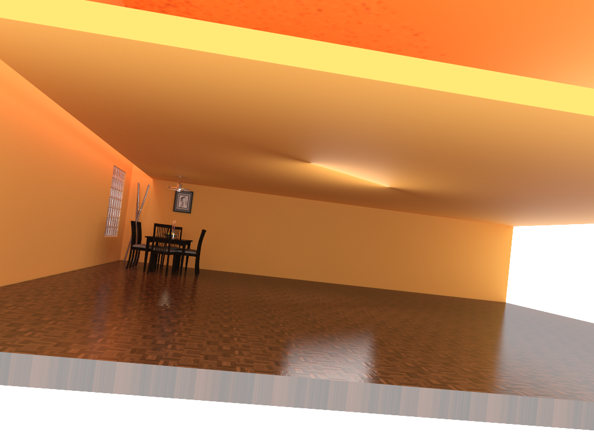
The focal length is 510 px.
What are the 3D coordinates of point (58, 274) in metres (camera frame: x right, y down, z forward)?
(-2.98, 0.65, 6.43)

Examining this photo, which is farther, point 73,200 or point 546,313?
point 546,313

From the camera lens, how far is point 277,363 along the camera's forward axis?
10.2 ft

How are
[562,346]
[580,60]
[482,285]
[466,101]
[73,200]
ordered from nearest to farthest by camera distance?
[466,101] < [562,346] < [73,200] < [580,60] < [482,285]

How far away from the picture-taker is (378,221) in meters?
11.2

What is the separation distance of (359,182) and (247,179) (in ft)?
6.92

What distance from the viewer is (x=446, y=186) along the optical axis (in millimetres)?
6707

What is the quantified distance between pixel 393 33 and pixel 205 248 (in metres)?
5.53

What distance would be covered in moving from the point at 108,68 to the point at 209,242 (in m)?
7.50

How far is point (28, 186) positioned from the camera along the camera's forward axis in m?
5.23

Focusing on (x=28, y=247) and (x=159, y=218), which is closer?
(x=28, y=247)

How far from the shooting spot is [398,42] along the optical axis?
330 inches

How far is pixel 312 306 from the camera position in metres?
6.25

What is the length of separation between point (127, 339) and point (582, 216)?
7.60m

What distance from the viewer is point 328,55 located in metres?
2.91

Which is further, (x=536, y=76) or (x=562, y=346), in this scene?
(x=536, y=76)

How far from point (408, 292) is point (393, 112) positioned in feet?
26.1

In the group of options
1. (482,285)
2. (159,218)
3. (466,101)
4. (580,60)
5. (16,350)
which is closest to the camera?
(16,350)

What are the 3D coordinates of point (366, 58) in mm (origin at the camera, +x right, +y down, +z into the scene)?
(400, -938, 2945)

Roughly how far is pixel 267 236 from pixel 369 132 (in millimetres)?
6803

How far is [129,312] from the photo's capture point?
4.28m

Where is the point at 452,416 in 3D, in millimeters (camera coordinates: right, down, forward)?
(893, 1113, 2961)

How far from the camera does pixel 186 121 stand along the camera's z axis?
15.2ft
